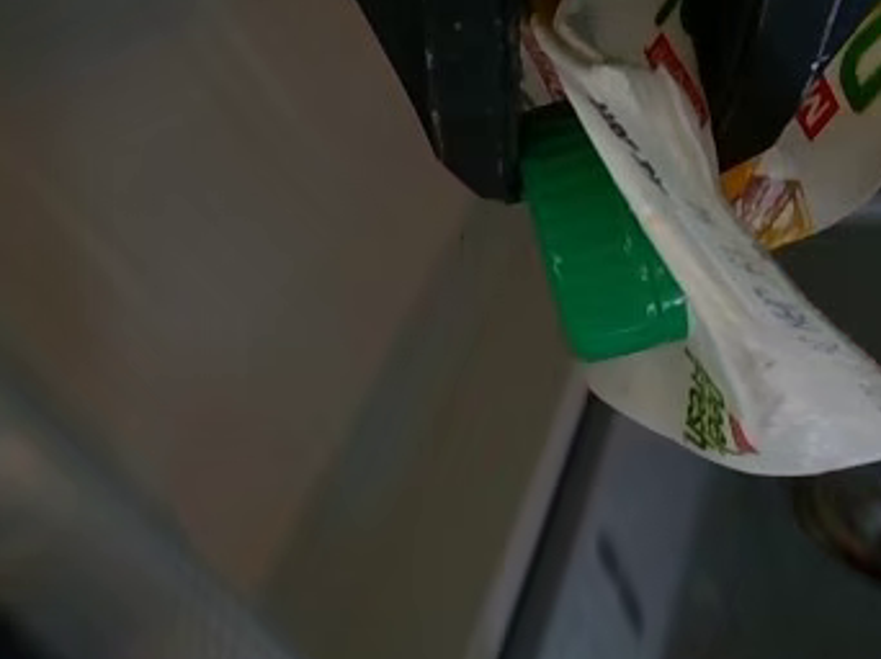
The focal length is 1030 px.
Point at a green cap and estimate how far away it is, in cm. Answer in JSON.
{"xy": [596, 258], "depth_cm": 9.3}
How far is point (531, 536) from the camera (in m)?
0.285
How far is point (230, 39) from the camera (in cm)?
27.0
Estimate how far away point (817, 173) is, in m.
0.112
